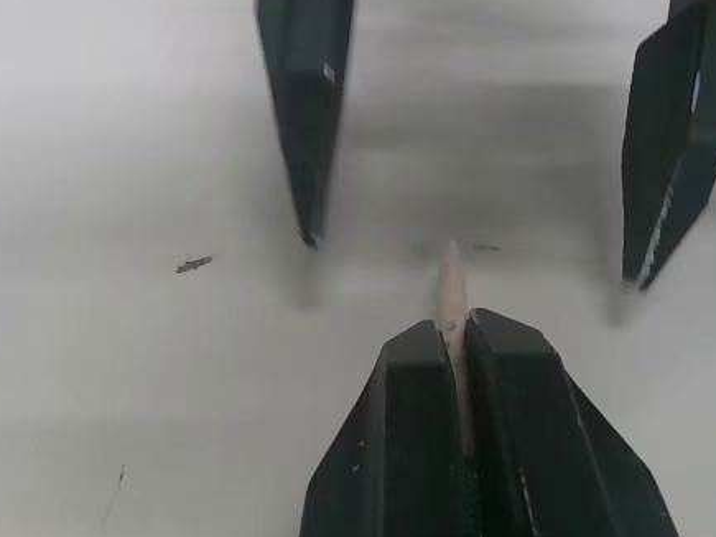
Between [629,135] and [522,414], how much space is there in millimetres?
76

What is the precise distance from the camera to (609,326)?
0.116 m

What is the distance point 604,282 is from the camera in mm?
121

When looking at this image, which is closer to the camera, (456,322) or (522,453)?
(522,453)

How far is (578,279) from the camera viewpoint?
0.121 meters

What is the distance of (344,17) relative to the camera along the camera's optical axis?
119mm

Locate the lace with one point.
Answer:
[448, 287]

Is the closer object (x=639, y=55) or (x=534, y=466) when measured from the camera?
(x=534, y=466)

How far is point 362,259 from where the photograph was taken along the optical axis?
0.125 m

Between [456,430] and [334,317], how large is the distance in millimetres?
54

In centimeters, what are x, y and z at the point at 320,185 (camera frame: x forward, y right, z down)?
(11.6, -0.7, -1.5)

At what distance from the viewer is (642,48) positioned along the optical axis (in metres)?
0.125

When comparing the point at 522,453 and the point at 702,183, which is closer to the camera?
the point at 522,453

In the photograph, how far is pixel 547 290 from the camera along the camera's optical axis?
12.0 cm

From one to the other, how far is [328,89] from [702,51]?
0.202ft

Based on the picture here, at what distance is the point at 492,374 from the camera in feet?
0.237

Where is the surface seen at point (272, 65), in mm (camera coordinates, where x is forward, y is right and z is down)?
(110, -14, -34)

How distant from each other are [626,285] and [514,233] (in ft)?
0.077
